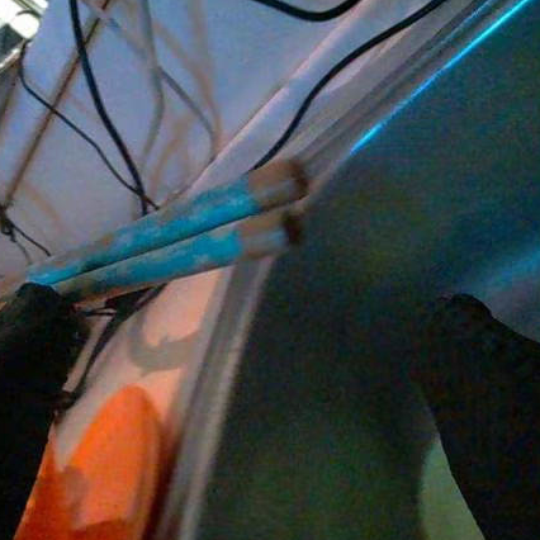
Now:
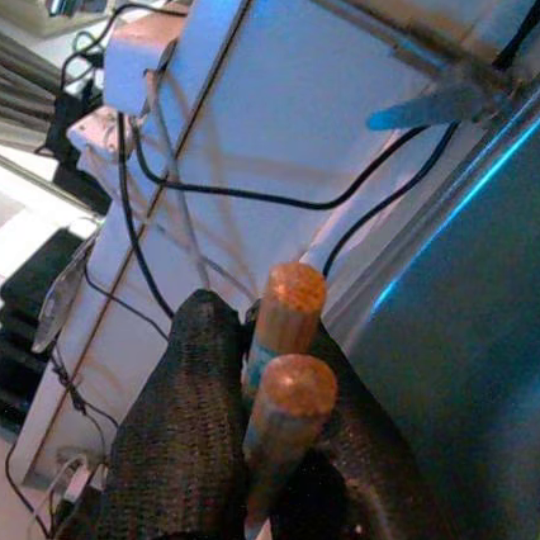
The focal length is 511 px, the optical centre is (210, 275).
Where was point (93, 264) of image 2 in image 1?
[30, 64]
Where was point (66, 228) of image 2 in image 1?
[8, 24]
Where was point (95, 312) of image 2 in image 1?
[34, 126]
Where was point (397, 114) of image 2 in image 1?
out of view
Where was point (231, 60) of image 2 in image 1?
out of view
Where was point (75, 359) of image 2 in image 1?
[8, 179]
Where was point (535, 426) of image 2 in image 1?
hidden
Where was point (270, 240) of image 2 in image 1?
[243, 64]
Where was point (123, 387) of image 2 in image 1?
[60, 218]
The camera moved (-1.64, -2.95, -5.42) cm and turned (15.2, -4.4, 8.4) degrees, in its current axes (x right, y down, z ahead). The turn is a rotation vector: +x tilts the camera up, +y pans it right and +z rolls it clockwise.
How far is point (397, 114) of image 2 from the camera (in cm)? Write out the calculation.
In image 1: out of view, so can't triangulate
Estimated depth ≈ 34.5 cm
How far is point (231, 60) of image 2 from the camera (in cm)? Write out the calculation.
In image 1: out of view, so can't triangulate
Estimated depth ≈ 41.8 cm
